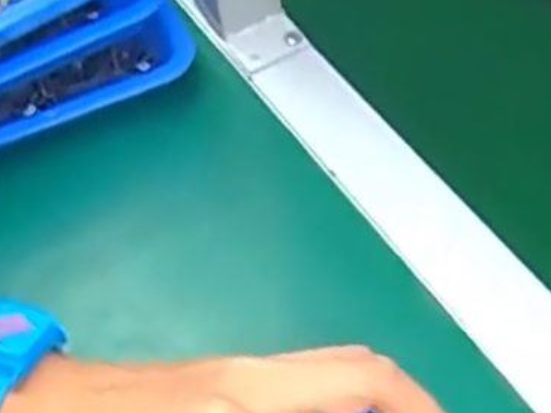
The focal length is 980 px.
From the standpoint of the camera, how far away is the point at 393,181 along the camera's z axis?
0.489m

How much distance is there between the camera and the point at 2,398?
363 millimetres

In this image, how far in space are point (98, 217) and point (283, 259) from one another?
0.112 meters

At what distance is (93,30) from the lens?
488 millimetres

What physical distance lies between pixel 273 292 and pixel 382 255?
0.188ft

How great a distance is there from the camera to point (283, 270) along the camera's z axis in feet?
1.545

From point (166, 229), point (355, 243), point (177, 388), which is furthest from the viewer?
point (166, 229)

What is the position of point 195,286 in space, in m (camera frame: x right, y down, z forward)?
(-0.040, 0.040, 0.492)

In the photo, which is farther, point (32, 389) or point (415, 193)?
point (415, 193)

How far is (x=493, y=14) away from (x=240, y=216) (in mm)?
175

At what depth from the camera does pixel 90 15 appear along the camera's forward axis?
49.3 centimetres

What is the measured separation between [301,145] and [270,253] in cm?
5.7

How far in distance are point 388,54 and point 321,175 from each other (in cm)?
14.4

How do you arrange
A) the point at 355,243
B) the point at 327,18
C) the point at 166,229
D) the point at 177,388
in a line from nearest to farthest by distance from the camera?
the point at 177,388
the point at 355,243
the point at 166,229
the point at 327,18

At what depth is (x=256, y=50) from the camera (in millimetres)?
531

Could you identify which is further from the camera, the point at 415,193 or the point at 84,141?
the point at 84,141

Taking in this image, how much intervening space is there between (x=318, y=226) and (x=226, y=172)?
0.213ft

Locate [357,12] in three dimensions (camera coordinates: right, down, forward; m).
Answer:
(0.050, -0.118, 0.592)

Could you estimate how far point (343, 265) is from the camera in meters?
0.461

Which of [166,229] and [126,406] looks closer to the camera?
[126,406]

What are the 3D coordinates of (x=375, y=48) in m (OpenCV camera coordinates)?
(0.062, -0.098, 0.601)

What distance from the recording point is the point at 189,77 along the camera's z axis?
529 millimetres

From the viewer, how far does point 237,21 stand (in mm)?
525
